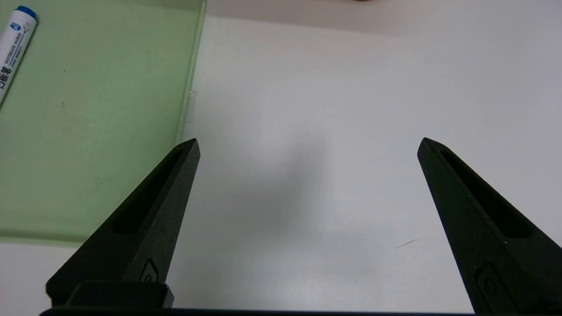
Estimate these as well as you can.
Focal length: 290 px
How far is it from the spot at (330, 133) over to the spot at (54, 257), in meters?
0.24m
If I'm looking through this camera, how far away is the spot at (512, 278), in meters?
0.06m
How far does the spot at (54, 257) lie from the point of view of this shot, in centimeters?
22cm
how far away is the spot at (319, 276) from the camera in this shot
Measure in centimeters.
23cm
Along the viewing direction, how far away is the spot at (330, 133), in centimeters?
26cm
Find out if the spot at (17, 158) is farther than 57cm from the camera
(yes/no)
no
